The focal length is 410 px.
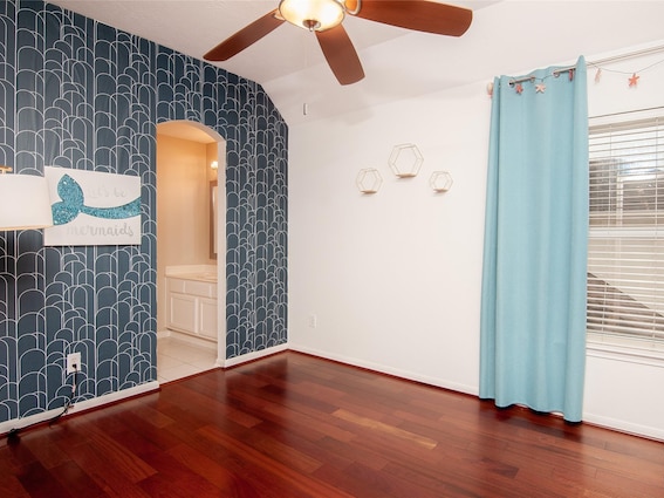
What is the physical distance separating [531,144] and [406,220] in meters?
1.13

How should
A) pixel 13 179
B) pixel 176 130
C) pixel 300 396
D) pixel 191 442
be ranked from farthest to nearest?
pixel 176 130 → pixel 300 396 → pixel 191 442 → pixel 13 179

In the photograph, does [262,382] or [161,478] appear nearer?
[161,478]

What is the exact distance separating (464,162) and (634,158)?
108 cm

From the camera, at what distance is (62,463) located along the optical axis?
7.36 ft

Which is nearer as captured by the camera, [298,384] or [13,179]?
[13,179]

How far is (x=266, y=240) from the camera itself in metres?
4.20

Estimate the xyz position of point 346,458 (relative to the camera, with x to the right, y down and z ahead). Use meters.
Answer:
(0.08, 1.16, 2.24)

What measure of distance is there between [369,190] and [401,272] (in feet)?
2.64

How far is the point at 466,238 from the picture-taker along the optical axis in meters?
3.10

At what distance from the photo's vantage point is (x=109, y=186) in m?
3.02

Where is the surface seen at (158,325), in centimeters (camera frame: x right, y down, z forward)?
(-205, 90, 491)

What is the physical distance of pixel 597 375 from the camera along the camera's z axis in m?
2.55

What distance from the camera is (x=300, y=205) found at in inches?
170

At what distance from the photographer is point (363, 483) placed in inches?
79.5

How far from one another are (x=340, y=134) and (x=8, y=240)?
8.84 ft

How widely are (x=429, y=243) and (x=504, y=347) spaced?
3.24 feet

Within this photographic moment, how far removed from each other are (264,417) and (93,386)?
1267mm

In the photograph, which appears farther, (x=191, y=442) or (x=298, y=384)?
(x=298, y=384)

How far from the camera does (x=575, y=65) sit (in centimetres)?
256

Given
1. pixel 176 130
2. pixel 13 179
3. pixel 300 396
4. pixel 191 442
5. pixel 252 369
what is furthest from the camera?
pixel 176 130

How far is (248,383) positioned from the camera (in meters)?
3.41

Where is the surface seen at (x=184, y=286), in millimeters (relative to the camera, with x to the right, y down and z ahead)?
(-1677, 427, 4705)
